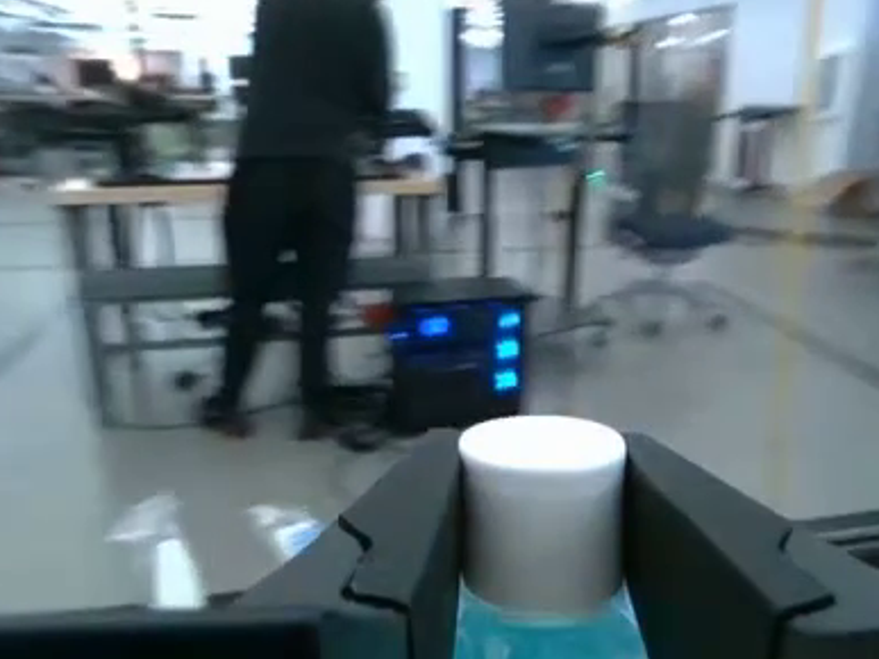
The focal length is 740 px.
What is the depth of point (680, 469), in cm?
9.2
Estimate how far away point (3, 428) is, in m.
2.562
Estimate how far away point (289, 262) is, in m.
2.383
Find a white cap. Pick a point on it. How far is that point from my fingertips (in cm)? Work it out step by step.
Where the fingertips would meet: at (539, 458), depth ≈ 11.0 cm
White cap: at (543, 462), depth ≈ 9.2 cm
Ahead = object depth - fingertip depth = 9.2 - 11.0 = -1.8 cm
Right of the fingertips ≈ -0.1 cm
Down from the fingertips ≈ -0.2 cm
Straight-line distance = √(ahead² + right² + down²) = √((-1.8)² + (-0.1)² + (-0.2)²) = 1.8 cm
